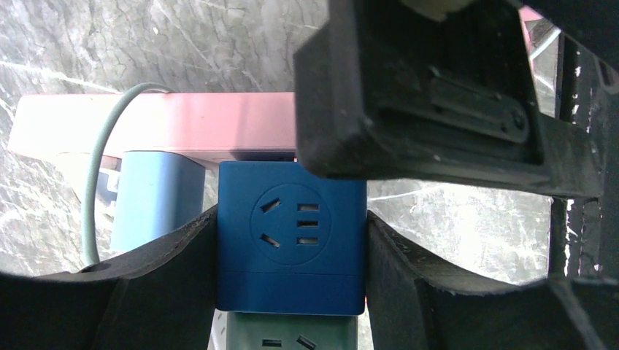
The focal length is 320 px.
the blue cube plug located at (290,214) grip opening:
5.6 cm
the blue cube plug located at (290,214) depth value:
12.0 cm
